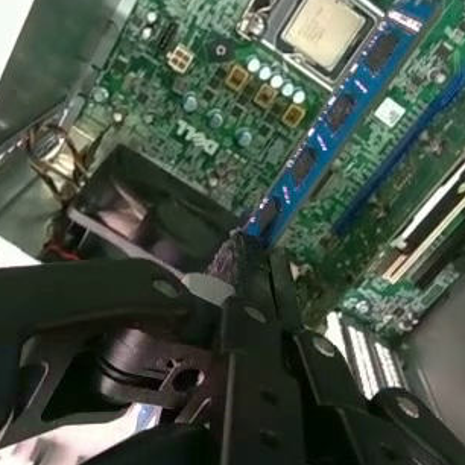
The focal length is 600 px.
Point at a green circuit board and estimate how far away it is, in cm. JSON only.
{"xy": [178, 96], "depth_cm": 33.1}
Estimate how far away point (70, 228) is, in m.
0.225
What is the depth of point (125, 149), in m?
0.292
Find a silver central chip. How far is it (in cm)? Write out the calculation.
Location: (324, 25)
Opposite edges: (296, 10), (349, 46)
Size in the image = sqrt((349 - 296)**2 + (46 - 10)**2) = 64 px
True size ~ 3.2 cm
Distance from the camera = focal length * true size / size in the image = 600 * 3.2 / 64 = 30.0 cm
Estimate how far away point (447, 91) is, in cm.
31.1
